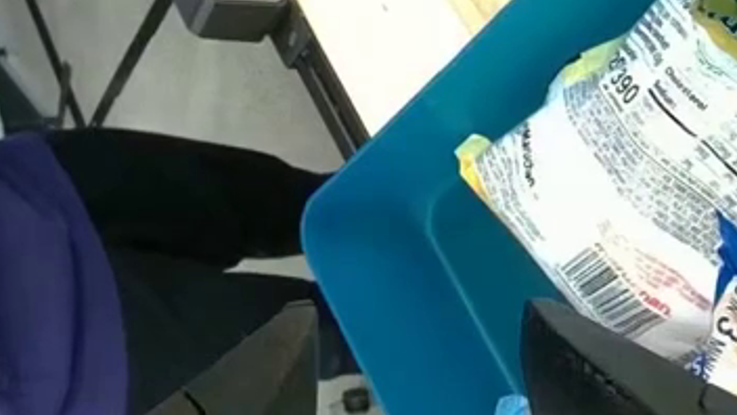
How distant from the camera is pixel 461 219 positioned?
0.298m

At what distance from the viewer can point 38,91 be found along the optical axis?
263.2 centimetres

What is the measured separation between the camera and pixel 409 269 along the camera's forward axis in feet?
0.953

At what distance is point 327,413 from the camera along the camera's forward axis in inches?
62.83

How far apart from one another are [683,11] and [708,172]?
0.137 ft

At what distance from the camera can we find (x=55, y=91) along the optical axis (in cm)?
252.9

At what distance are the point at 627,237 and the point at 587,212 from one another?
1.4cm

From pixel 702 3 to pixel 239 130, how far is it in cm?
164.6

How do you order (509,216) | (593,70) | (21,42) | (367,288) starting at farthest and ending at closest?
(21,42) → (367,288) → (509,216) → (593,70)

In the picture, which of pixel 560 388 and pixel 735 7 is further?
pixel 735 7

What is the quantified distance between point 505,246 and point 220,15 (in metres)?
0.171

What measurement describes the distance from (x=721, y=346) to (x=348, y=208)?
152 mm

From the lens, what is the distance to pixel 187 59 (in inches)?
74.80

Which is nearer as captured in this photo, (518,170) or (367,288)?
(518,170)

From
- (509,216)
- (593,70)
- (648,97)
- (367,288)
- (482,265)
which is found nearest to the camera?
(648,97)

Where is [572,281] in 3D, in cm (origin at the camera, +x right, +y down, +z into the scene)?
(6.5, 2.4, 21.6)

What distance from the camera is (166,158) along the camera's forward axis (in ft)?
2.391

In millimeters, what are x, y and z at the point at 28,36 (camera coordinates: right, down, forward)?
(-1320, -662, 2648)

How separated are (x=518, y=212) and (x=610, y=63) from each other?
0.182 feet

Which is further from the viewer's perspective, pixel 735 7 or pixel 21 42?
pixel 21 42

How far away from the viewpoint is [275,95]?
5.393ft

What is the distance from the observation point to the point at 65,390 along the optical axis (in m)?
0.512

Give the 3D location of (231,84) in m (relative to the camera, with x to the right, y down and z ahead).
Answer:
(-0.354, -0.316, 1.769)
